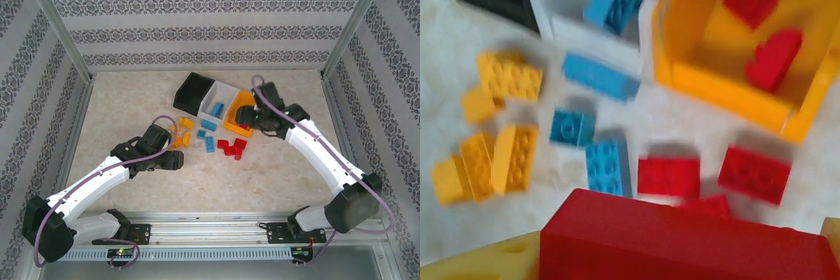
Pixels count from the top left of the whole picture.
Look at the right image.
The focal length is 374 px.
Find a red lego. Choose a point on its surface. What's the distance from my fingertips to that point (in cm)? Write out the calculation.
Where the fingertips would meet: pixel (679, 246), depth ~ 9.3 cm
Red lego: pixel (695, 238), depth ~ 7.5 cm
Forward = object depth - fingertip depth = 7.5 - 9.3 = -1.8 cm
Right of the fingertips ~ 0.3 cm
Down from the fingertips ~ -0.8 cm
Total distance = sqrt(forward**2 + right**2 + down**2) = sqrt((-1.8)**2 + 0.3**2 + (-0.8)**2) = 2.0 cm
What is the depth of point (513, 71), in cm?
34.2
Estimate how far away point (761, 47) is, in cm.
27.2
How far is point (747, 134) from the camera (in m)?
0.299
